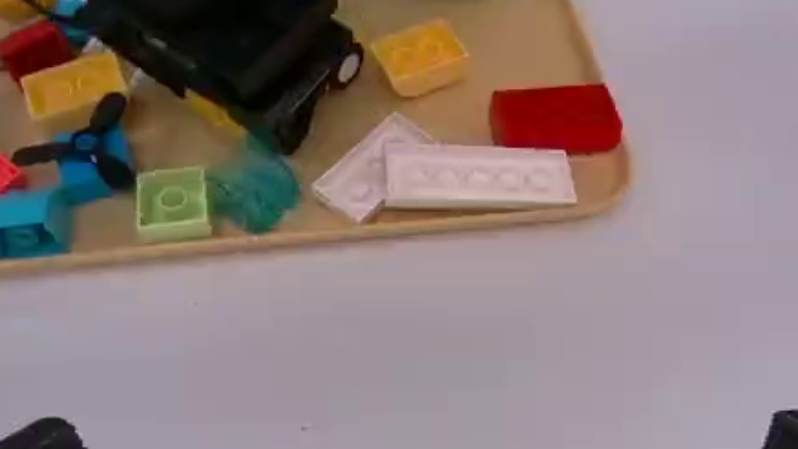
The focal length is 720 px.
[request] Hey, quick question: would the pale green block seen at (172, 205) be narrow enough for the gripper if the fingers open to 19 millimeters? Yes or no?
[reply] no
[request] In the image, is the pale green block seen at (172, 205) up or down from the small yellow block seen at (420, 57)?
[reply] down
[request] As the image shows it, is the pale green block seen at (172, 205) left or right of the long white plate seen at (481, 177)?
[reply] left
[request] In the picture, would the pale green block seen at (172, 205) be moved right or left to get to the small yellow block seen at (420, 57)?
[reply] right
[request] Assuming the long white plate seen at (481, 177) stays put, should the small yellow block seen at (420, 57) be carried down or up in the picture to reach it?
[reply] down
